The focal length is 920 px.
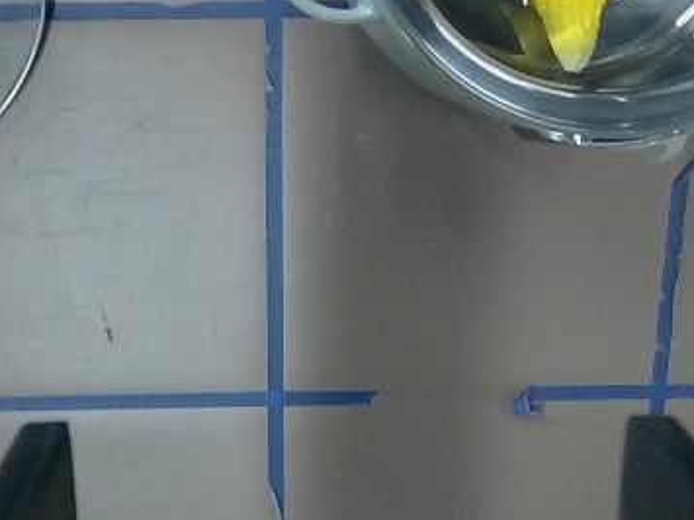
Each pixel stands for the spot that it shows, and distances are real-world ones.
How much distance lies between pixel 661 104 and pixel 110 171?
0.983ft

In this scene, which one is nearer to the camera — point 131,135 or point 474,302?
point 131,135

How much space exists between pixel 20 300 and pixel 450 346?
0.868 feet

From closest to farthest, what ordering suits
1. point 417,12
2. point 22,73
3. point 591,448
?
point 417,12
point 22,73
point 591,448

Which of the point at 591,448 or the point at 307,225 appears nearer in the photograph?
the point at 307,225

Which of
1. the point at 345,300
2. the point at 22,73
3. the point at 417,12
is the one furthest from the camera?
the point at 345,300

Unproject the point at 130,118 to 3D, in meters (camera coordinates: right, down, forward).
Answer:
(-0.125, -0.082, 0.517)

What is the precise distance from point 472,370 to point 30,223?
0.284 meters

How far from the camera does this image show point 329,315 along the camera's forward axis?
56.1 cm

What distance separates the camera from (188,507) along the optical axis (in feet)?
1.941

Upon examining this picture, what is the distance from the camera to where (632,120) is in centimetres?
40.8

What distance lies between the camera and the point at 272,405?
57.5 centimetres

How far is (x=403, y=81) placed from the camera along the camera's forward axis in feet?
1.715

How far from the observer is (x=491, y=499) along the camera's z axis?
0.606m

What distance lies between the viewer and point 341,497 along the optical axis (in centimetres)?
59.7

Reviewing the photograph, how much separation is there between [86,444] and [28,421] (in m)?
0.041

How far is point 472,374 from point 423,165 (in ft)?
0.450

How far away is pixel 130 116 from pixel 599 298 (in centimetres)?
30.2

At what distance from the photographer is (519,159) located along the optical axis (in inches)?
21.33

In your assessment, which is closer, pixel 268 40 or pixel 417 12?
pixel 417 12

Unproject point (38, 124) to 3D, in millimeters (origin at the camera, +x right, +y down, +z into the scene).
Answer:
(-178, -78, 514)

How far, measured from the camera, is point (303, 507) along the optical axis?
23.52 inches

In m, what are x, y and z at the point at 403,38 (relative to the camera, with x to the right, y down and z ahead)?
(0.025, -0.097, 0.400)
